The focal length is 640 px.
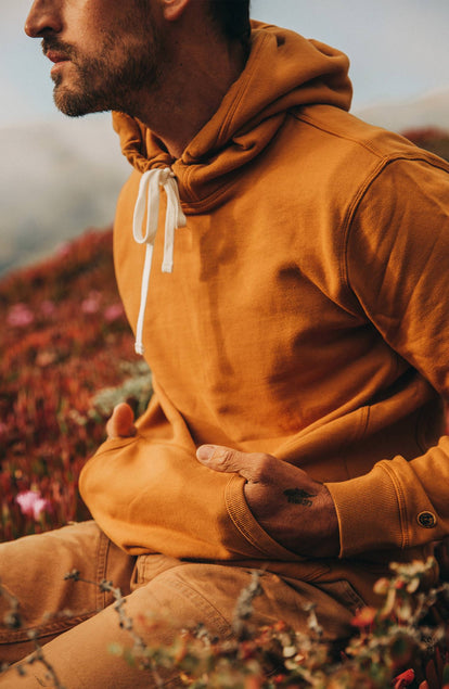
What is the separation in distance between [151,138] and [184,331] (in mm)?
725

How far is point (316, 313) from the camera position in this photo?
1.99 metres

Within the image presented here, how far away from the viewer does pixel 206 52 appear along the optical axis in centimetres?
213

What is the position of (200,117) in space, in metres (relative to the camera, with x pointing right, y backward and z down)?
(-0.08, -2.15, -0.76)

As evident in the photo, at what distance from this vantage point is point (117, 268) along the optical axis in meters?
2.70

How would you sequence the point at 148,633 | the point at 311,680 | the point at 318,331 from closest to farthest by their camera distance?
the point at 311,680 < the point at 148,633 < the point at 318,331

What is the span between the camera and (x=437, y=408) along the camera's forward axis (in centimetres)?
228

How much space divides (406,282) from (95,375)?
13.5ft

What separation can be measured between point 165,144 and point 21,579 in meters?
1.57

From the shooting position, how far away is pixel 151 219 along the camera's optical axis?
7.07ft

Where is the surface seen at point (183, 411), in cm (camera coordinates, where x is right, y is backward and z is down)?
(-15, -236, 25)

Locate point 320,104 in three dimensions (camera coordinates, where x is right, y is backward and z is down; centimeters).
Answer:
(31, -208, -77)

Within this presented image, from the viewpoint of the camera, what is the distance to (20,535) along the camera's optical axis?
310 centimetres

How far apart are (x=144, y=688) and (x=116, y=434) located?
96 cm

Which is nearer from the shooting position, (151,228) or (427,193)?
(427,193)

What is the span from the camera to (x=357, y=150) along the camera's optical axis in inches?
73.4

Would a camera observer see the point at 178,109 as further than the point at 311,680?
Yes

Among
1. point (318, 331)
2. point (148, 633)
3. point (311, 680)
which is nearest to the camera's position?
point (311, 680)

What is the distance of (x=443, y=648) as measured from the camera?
204 centimetres

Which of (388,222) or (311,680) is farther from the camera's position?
(388,222)

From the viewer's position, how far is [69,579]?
215 centimetres

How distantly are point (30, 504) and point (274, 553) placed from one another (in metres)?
1.73

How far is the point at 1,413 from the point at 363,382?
11.2 ft
